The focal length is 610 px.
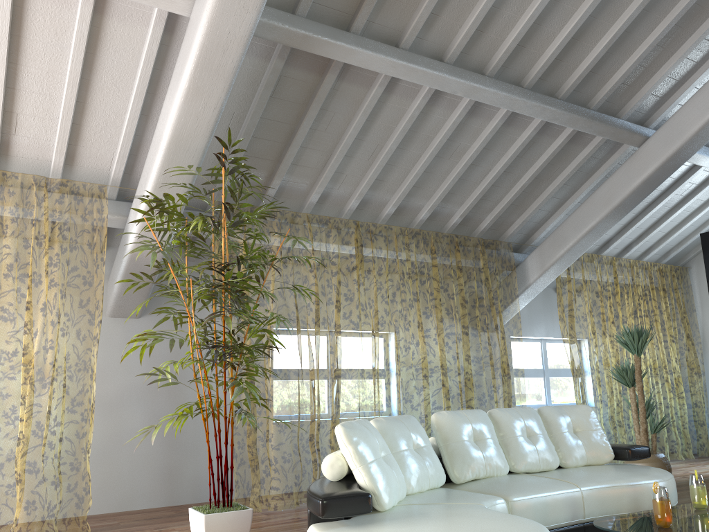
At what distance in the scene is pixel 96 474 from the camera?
16.9 ft

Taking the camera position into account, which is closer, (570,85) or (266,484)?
(570,85)

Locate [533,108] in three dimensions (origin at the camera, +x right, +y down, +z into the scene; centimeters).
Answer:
(150, -132, 515)

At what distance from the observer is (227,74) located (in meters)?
3.77

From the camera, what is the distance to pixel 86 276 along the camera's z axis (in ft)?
35.9

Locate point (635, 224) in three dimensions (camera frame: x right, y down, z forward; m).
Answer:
(3.45, -0.51, 7.54)

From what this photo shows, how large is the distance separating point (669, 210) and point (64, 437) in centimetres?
962

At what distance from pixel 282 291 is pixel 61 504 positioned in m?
4.71

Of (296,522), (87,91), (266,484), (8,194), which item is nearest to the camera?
(87,91)

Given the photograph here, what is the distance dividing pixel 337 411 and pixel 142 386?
8.19m

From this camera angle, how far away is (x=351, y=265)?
1101cm

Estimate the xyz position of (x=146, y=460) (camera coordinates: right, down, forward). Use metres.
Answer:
(-1.82, 1.71, 5.38)

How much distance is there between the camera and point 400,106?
511 cm

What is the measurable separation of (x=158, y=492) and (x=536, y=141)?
4740 mm

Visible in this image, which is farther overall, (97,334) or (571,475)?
(97,334)

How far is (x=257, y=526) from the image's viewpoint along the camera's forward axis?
446cm

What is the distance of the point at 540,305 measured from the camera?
8.31 metres

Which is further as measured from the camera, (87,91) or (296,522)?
(296,522)

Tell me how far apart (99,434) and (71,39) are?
10.4 feet

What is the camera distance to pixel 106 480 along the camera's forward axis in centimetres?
519

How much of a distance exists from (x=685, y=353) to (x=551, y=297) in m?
8.15

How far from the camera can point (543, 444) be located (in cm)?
403

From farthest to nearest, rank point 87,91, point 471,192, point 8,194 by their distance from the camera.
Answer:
point 8,194, point 471,192, point 87,91
